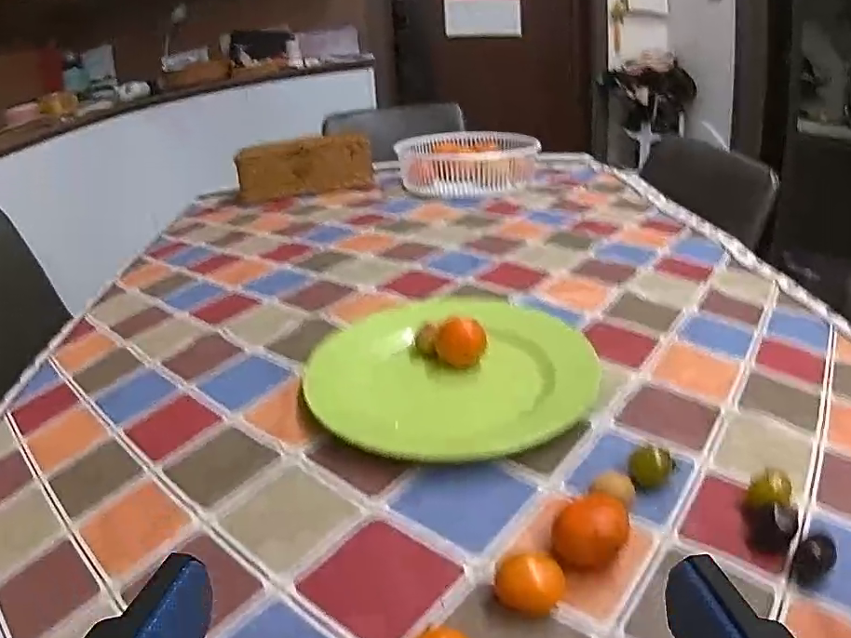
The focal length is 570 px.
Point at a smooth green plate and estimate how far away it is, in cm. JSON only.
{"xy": [381, 408], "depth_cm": 40.6}
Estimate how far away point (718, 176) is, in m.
0.76
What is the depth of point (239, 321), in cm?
56.1
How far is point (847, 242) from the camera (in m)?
1.95
